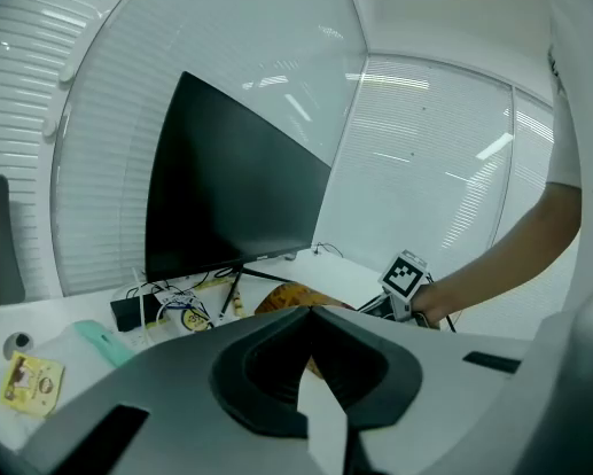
Looking through the camera, the spot at <304, 199> is about 23.7 in away.
From the viewpoint of this photo, the spot at <194, 281> is 18.7 in away.
The spot at <441, 265> and the spot at <459, 183> are 21.0 in apart.
The spot at <367, 78> has a depth from the camera of 36.8 in.
Looking through the camera, the spot at <205, 170> is about 11.5 in away.
